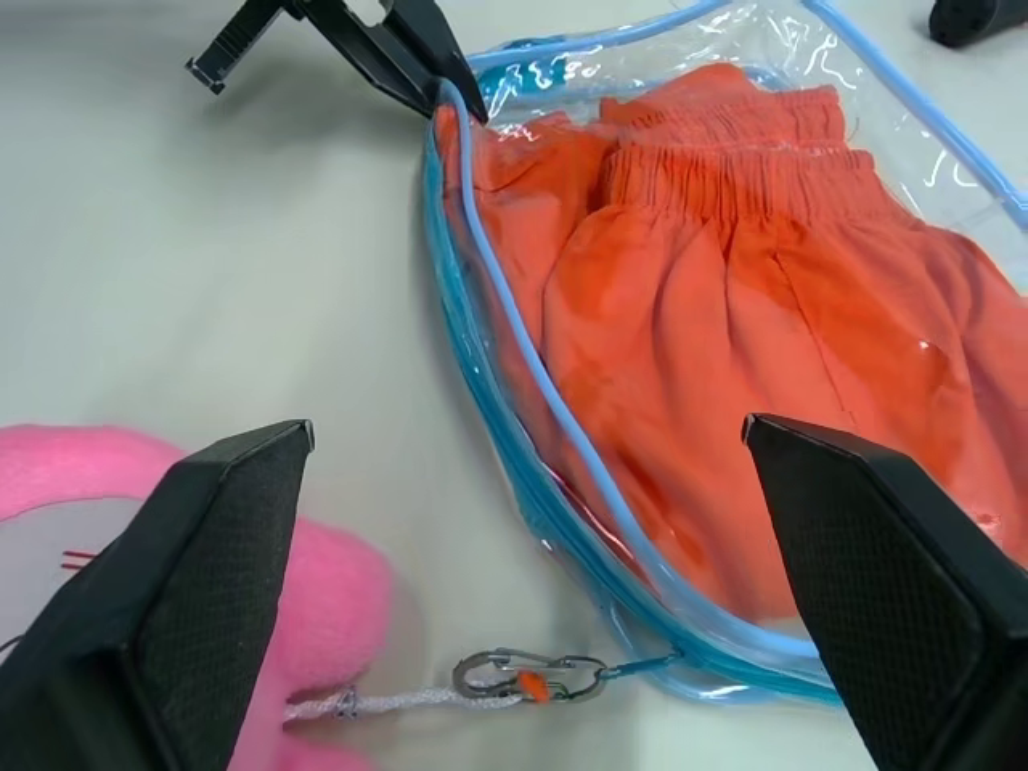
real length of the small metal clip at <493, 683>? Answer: 3.4 centimetres
